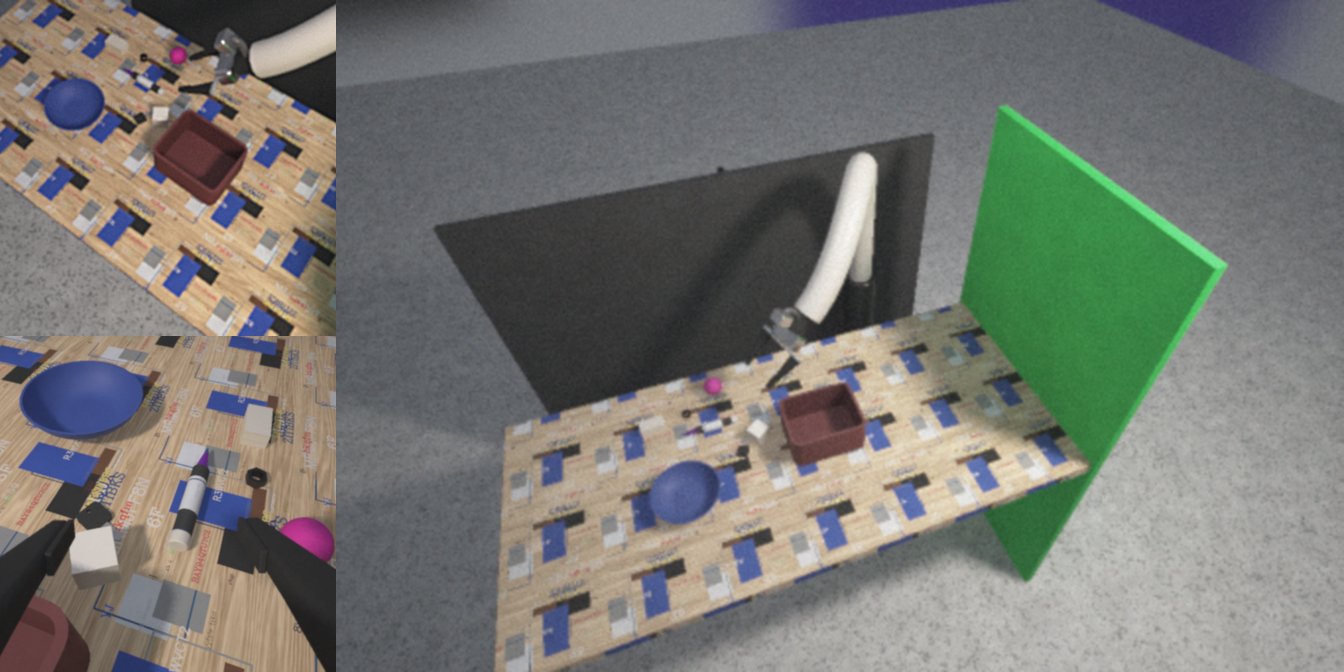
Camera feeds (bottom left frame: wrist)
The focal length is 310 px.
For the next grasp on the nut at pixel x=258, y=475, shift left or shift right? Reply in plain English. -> To center on the nut at pixel x=258, y=475, the arm must translate right.
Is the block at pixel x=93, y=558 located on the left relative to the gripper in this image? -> yes
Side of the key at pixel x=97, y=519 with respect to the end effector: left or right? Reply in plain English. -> Relative to the gripper, the key at pixel x=97, y=519 is on the left.
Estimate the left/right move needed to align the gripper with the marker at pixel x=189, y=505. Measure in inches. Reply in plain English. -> Seen from the wrist camera, the marker at pixel x=189, y=505 is offset from the fingertips by 1.2 inches right.
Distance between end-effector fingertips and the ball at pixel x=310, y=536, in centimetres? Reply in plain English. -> Measured from the fingertips, the ball at pixel x=310, y=536 is 16.1 centimetres away.
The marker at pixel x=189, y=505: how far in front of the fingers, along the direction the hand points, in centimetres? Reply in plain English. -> Measured along the approach axis, the fingertips are short of the marker at pixel x=189, y=505 by 14.2 centimetres.
